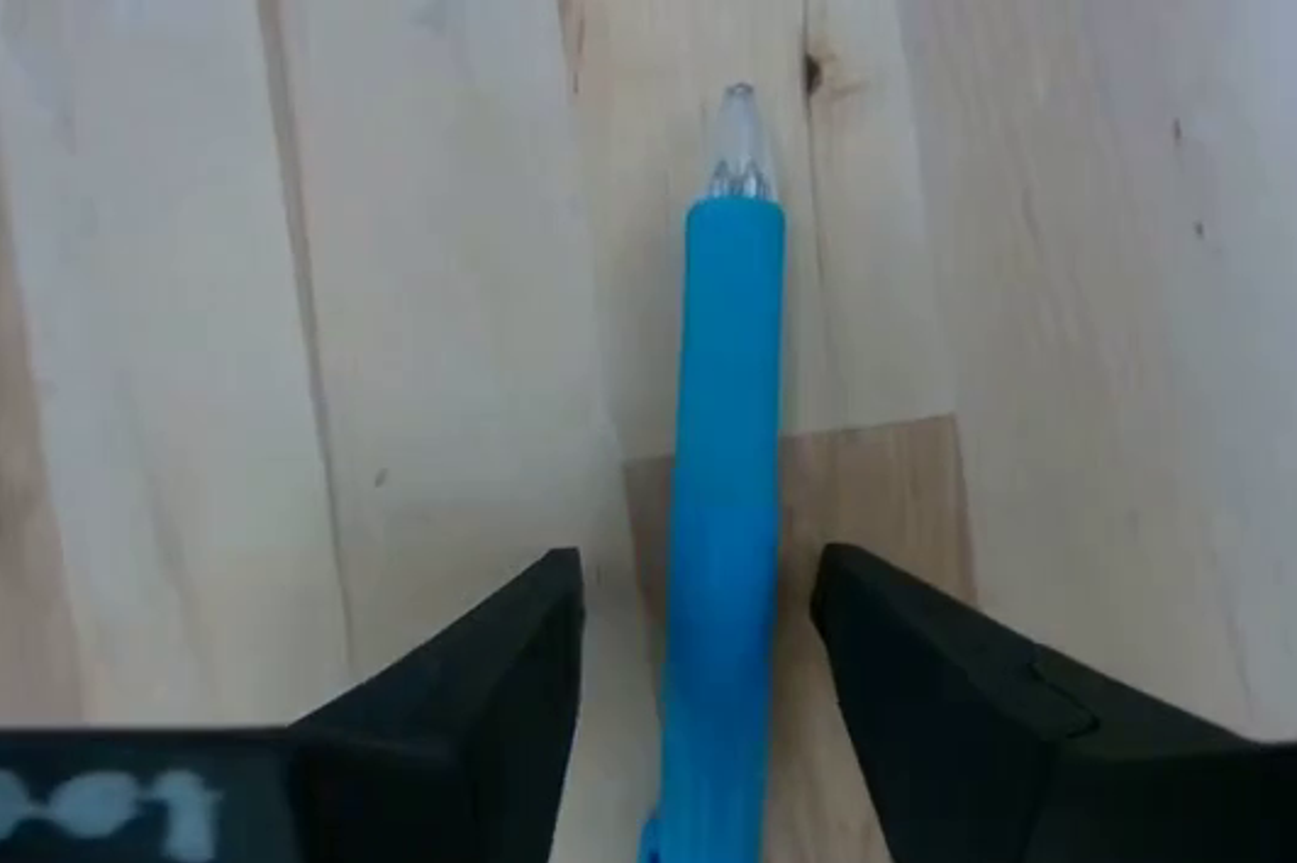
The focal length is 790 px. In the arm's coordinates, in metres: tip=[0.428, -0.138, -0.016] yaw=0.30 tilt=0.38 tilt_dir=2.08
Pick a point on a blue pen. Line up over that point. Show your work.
Blue pen: pixel (727, 464)
Spot straight below the gripper: (714, 584)
Gap right in the picture: about 0.001 m
Gap up in the picture: about 0.016 m
Picture right, in the arm's axes = (cos(yaw), sin(yaw)) = (cos(0.30), sin(0.30)) = (0.955, 0.296)
Picture up, in the arm's axes = (-sin(yaw), cos(yaw)) = (-0.296, 0.955)
Move = gap right * picture right + gap up * picture up = 0.001 * (0.955, 0.296) + 0.016 * (-0.296, 0.955) = (-0.004, 0.016) m
Target = tip + move = (0.428, -0.138) + (-0.004, 0.016) = (0.424, -0.122) m
Distance to move = sqrt((-0.004)^2 + 0.016^2) = 0.016 m
Lined up before the move (within 0.02 m)? 0.016 < 0.02, so yes
